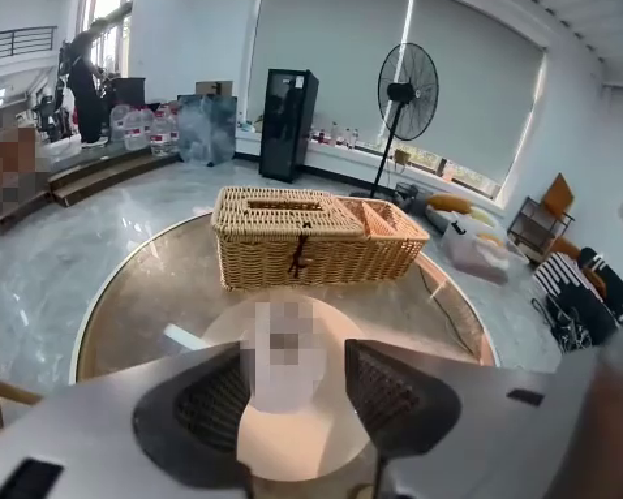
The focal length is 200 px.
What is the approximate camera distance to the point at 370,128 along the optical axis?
6.905ft

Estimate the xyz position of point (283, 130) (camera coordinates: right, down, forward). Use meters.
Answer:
(-0.256, -1.131, 1.681)

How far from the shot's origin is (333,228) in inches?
9.01

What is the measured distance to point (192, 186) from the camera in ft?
5.09

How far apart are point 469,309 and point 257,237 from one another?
1.319 ft

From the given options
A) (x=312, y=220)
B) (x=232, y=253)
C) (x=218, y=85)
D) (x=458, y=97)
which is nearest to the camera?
(x=232, y=253)

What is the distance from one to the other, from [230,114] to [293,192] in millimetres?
2491

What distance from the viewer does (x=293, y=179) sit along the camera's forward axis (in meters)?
1.99

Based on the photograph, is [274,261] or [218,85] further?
[218,85]

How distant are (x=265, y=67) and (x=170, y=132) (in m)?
1.46

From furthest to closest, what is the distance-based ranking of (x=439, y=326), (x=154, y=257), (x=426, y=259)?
1. (x=426, y=259)
2. (x=439, y=326)
3. (x=154, y=257)

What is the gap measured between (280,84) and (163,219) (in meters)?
1.53

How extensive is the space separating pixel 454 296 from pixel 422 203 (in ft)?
6.10

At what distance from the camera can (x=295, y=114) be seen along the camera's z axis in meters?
1.57

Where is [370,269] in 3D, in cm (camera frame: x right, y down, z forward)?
(9.0, 3.0, 29.4)

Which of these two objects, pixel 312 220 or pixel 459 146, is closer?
pixel 312 220

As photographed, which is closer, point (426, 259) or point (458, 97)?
point (426, 259)

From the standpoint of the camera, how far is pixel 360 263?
27.9cm

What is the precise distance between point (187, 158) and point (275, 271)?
2.61 metres

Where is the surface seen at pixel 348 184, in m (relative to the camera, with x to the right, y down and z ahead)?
(0.468, -0.809, 2.361)

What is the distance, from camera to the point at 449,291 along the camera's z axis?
0.36 meters

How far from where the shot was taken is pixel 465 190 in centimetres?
210.0

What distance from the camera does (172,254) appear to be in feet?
0.96
